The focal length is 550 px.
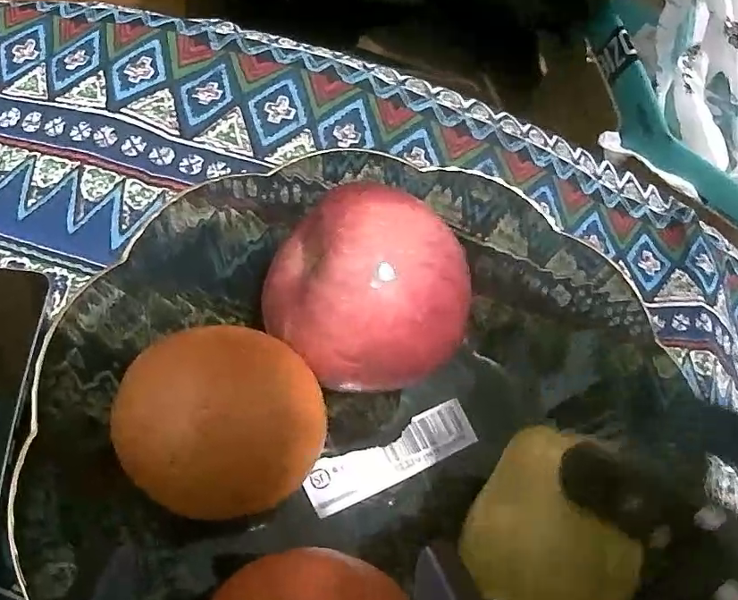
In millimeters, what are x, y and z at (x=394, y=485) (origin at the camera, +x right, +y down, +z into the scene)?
(11, 68, 196)

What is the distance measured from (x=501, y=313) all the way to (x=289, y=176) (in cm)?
10.7

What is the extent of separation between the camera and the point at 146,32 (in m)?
0.244

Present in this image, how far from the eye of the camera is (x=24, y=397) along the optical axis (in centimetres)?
16.5

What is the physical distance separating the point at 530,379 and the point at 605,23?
18.44 inches

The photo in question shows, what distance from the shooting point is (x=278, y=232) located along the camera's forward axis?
194 mm

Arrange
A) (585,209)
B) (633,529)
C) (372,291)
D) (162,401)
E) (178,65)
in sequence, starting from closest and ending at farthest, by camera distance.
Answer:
(633,529) → (162,401) → (372,291) → (178,65) → (585,209)

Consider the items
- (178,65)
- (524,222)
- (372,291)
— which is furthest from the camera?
(178,65)

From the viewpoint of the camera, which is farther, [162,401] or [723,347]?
[723,347]

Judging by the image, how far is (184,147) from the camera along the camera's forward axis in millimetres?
236

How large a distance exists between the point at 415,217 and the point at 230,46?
0.161 m

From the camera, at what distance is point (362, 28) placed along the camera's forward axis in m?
0.713

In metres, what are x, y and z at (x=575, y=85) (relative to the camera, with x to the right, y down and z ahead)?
(0.229, -0.239, 0.537)

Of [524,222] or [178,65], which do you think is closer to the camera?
[524,222]

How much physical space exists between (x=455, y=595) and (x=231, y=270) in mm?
138

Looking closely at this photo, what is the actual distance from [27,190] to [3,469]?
125 mm

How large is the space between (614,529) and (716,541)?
3.5 centimetres

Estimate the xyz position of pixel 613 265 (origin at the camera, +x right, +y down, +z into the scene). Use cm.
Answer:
(10.2, -1.8, 21.2)

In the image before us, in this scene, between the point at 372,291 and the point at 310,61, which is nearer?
the point at 372,291

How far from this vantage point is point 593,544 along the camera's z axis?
12.5cm

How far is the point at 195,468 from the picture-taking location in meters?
0.133

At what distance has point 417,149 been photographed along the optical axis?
0.268 meters

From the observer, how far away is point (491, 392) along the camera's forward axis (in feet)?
0.741
